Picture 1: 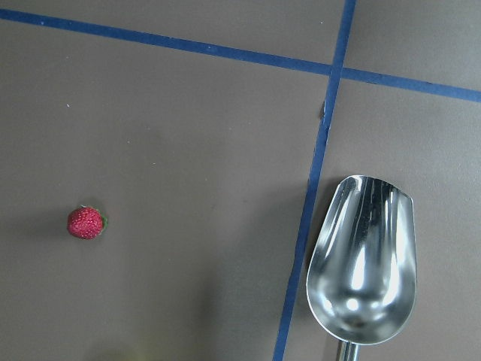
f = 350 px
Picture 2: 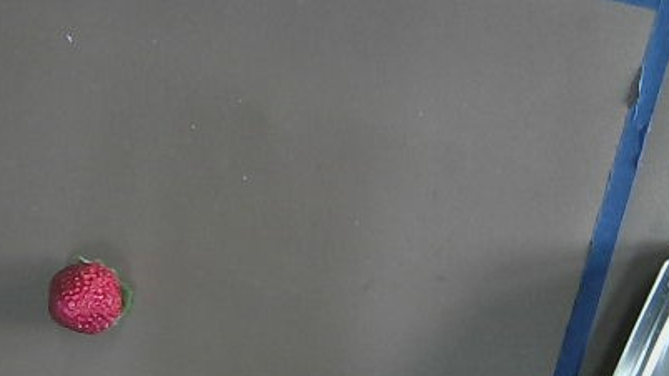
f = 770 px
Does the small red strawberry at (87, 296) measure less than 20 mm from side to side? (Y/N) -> N
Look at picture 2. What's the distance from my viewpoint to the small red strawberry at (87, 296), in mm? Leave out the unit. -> 330
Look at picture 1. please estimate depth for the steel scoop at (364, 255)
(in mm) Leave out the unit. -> 321
